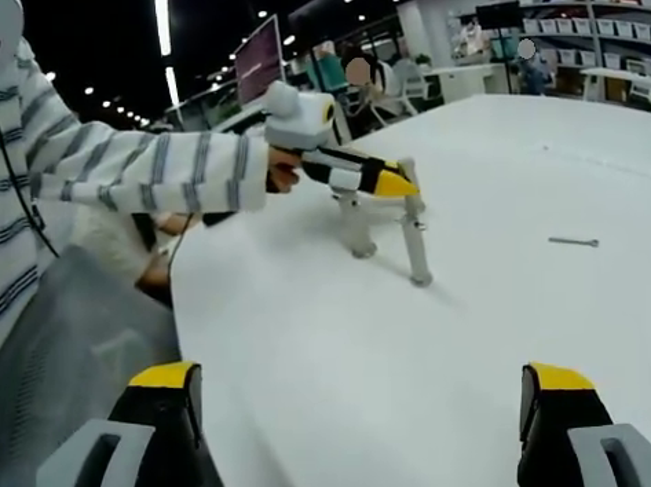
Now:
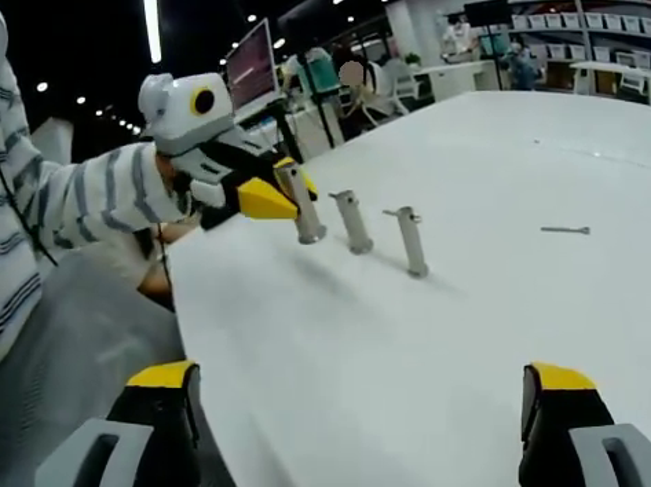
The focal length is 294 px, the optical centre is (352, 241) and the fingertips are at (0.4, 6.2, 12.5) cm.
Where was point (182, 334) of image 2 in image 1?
[178, 332]
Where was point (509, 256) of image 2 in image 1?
[515, 267]
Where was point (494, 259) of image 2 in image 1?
[499, 269]
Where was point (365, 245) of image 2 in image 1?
[368, 249]
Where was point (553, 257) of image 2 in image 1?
[558, 268]
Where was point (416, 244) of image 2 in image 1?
[420, 252]
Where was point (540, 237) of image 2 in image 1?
[546, 247]
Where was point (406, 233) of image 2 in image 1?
[410, 240]
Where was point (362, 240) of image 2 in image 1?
[365, 244]
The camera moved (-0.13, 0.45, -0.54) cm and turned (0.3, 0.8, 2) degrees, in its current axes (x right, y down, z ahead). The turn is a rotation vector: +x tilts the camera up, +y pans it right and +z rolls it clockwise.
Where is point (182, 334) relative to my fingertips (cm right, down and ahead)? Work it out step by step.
In image 1: (178, 332)
Lens distortion: too large to triangulate
Estimated depth ≈ 27.7 cm
Right of the camera ≈ -19.0 cm
Down from the camera ≈ 10.5 cm
From the fingertips = (right, down, depth) - fingertips = (-19.0, 10.5, 27.7) - (0.4, 6.2, 12.5) = (-19.4, 4.3, 15.2) cm
Between the fingers? no
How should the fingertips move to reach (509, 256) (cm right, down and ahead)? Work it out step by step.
In image 1: (515, 267)
Lens distortion: too large to triangulate
Estimated depth ≈ 23.1 cm
Right of the camera ≈ 13.8 cm
Down from the camera ≈ 1.3 cm
From the fingertips = (right, down, depth) - fingertips = (13.8, 1.3, 23.1) - (0.4, 6.2, 12.5) = (13.4, -4.9, 10.6) cm
Between the fingers? no
